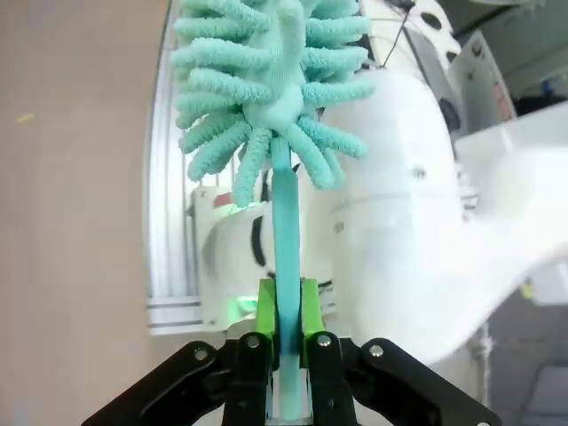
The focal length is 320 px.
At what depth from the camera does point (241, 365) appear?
94 mm

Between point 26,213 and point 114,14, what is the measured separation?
312 millimetres

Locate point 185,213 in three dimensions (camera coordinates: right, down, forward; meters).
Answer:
(-0.166, -0.007, 0.517)

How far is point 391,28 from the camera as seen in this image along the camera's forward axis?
2.547ft

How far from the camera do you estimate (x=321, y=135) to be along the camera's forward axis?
12.1 cm

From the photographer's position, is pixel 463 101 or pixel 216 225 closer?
pixel 216 225

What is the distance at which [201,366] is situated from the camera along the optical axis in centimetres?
9.1

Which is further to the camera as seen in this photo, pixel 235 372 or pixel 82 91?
pixel 82 91

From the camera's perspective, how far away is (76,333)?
11.17 inches

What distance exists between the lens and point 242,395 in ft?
0.267

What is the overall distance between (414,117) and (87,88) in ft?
1.239

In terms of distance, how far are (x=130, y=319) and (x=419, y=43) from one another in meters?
1.014

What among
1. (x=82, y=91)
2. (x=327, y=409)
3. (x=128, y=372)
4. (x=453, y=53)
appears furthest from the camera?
(x=453, y=53)

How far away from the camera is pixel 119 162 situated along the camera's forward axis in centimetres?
34.4

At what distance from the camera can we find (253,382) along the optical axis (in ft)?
0.283

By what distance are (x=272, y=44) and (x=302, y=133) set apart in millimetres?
34

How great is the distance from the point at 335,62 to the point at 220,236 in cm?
41.4

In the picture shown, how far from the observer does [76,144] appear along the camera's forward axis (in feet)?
1.048

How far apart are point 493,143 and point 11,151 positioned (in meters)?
0.764

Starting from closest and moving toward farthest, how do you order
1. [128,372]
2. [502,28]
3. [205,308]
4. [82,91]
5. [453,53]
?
[128,372] → [82,91] → [205,308] → [453,53] → [502,28]

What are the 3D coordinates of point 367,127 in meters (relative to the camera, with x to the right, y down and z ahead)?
(0.057, -0.062, 0.211)

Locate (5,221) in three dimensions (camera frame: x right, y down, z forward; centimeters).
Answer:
(-31.2, 0.4, 26.2)
